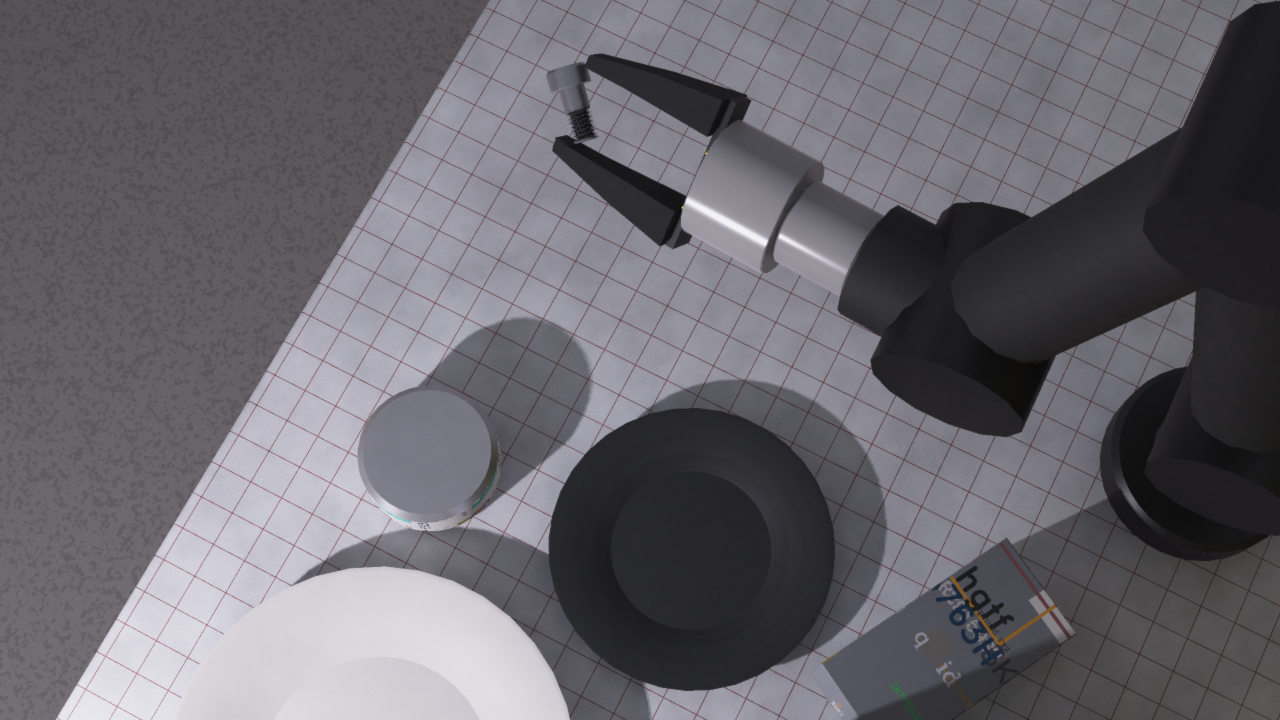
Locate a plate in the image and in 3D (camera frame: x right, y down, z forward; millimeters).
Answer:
(691, 549), at (31, 115, 1094)

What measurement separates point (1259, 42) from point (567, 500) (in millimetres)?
515

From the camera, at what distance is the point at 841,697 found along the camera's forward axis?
40.26 inches

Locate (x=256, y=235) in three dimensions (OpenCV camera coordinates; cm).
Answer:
(-40.6, -13.2, 190.3)

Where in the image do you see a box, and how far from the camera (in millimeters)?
(948, 644), 1025 millimeters

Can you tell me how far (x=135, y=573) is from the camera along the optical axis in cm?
179.7

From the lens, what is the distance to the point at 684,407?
3.688ft

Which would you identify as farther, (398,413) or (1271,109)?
(398,413)

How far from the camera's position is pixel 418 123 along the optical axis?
1.180 metres

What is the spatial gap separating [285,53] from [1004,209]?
1197 mm

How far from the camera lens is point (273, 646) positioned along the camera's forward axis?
1066 mm

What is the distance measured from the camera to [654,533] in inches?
43.18

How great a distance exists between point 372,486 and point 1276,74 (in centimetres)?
57.9

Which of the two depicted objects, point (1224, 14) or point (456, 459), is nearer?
point (456, 459)

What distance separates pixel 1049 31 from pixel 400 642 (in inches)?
22.99

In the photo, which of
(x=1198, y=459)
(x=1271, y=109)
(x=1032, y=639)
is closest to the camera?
(x=1271, y=109)

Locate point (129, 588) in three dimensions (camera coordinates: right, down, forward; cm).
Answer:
(-51.0, 22.8, 179.3)

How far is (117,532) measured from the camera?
5.937 feet

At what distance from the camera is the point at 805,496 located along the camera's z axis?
1.094m
